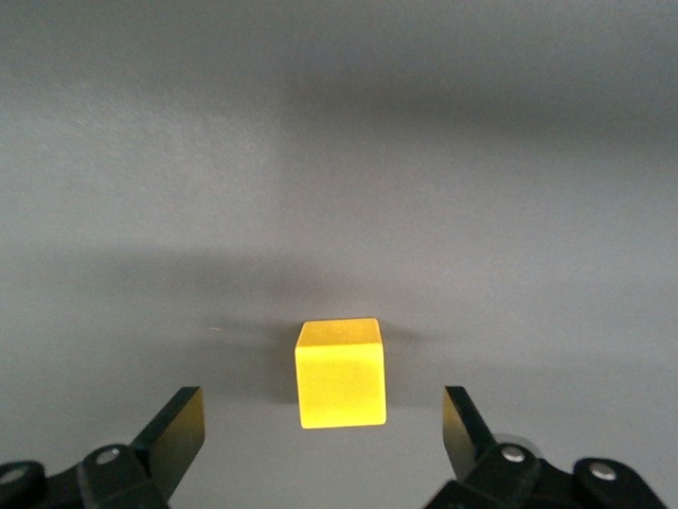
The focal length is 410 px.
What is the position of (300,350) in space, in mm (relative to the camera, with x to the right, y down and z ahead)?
(-23, 52, 226)

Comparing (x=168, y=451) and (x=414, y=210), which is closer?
(x=168, y=451)

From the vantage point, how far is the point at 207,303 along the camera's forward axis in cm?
27.3

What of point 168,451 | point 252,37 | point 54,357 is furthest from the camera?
point 54,357

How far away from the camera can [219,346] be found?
10.93 inches

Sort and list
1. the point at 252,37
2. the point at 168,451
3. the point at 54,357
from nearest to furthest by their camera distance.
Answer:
the point at 168,451 < the point at 252,37 < the point at 54,357

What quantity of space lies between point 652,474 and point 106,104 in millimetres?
451

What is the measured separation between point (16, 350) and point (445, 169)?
1.026 ft

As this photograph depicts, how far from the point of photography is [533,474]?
0.320 feet

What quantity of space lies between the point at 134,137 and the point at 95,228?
65mm

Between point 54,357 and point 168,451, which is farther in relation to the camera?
point 54,357

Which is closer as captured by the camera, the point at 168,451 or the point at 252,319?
the point at 168,451

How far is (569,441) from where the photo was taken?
29.0 centimetres

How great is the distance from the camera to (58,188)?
262 millimetres

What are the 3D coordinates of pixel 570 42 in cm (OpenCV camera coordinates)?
(14.3, -13.3, 25.3)

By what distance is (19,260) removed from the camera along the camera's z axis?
26.8cm

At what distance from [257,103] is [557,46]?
191 millimetres

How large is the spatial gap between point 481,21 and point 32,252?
0.324 m

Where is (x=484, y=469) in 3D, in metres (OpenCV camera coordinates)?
(0.035, 0.052, 0.100)

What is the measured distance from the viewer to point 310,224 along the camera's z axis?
0.875 ft

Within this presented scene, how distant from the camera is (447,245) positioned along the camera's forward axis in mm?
270

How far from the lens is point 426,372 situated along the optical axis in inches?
11.08

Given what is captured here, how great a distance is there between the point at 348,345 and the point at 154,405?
0.509ft
